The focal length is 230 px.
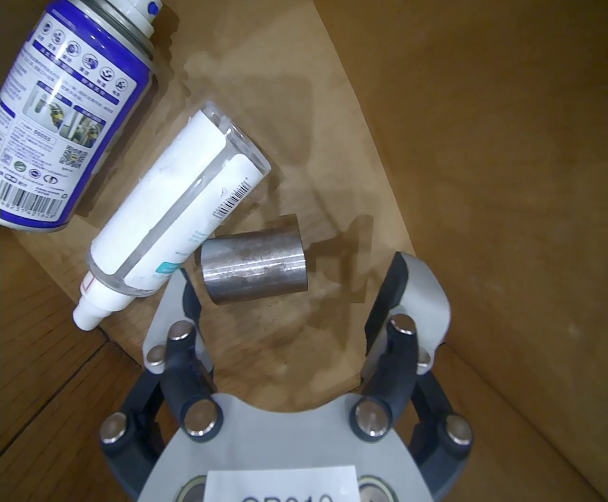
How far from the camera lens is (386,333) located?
0.075 m

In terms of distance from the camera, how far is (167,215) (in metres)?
0.100

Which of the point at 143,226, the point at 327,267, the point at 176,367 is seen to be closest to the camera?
the point at 176,367

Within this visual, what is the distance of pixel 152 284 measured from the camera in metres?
0.119

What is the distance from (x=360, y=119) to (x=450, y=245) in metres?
0.084

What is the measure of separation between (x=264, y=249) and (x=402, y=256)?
0.065 meters

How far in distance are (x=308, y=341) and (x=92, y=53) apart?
0.614ft

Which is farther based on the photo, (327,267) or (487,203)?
(327,267)

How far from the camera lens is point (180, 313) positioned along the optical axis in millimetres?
90

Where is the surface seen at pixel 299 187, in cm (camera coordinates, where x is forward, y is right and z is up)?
(13.3, 0.0, 3.6)

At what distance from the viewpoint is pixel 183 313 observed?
0.298 feet

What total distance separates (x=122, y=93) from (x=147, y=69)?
1.5 centimetres

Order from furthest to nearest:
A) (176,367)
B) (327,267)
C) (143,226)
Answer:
(327,267) → (143,226) → (176,367)

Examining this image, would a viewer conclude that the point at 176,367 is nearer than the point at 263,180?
Yes

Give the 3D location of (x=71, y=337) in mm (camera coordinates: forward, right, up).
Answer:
(137, -143, -55)

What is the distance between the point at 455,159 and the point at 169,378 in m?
0.128

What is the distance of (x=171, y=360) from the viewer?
73 mm

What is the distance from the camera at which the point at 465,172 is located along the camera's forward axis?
87mm

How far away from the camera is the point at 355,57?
0.354 feet

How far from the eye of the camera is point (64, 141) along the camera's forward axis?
0.085m

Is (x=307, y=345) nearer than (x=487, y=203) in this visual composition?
No

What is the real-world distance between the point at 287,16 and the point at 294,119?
0.160 ft

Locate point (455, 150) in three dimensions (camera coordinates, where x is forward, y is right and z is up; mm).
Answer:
(86, 61, 39)
